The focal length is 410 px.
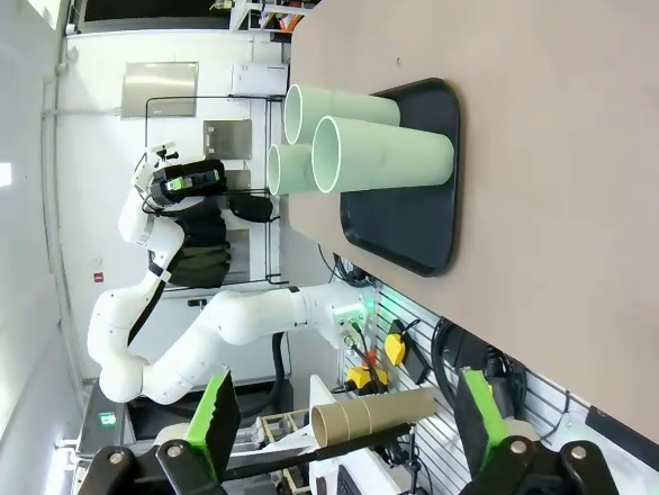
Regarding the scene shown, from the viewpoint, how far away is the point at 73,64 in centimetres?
358.3

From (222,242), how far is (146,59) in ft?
7.26

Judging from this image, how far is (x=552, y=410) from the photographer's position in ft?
1.63

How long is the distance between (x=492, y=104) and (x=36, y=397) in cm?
402.5

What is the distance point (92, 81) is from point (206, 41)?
4.398 ft

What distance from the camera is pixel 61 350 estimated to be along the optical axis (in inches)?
144.21

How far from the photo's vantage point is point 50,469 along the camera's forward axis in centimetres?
267.0

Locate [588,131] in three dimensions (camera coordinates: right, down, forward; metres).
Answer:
(0.227, -0.105, 0.296)

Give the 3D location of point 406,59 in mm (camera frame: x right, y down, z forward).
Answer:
(113, -282, 554)

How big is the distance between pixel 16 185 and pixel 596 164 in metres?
4.05

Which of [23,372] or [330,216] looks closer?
[330,216]

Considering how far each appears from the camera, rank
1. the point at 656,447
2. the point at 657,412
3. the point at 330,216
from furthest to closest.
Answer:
the point at 330,216
the point at 656,447
the point at 657,412

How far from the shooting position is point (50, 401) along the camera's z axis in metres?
3.10

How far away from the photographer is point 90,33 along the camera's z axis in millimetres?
3571

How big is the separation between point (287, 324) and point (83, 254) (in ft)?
13.12

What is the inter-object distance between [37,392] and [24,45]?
3.21 metres

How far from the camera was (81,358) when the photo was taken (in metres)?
4.15

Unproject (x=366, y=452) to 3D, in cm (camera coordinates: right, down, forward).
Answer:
(9.4, 53.1, 95.6)

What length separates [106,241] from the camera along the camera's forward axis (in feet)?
13.21

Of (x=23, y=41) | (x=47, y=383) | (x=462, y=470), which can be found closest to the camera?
(x=462, y=470)

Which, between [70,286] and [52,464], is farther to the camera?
[70,286]

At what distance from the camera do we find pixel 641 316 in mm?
257
